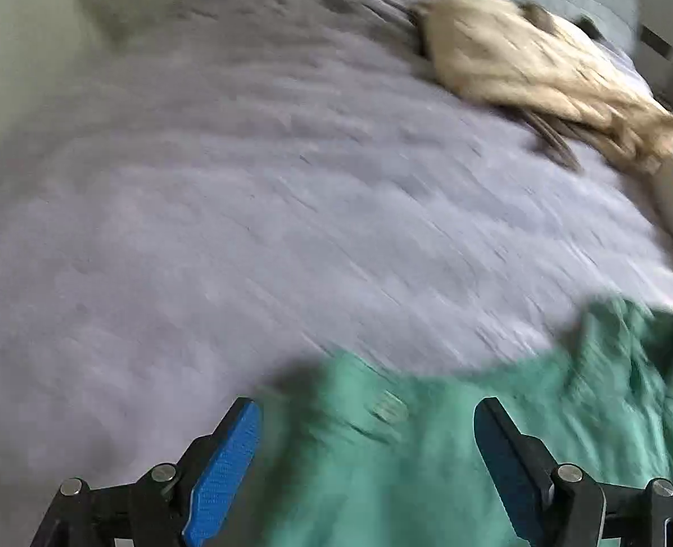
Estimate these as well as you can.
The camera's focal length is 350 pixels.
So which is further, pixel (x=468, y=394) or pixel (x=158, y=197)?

pixel (x=158, y=197)

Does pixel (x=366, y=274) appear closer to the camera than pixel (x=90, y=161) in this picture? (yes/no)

Yes

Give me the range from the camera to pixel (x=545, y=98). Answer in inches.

15.8

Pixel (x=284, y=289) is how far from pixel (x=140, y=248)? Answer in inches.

4.8

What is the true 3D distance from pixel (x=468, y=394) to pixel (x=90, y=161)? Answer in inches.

17.0

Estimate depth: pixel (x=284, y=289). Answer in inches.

9.0

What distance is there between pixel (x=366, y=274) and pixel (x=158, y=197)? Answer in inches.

7.6

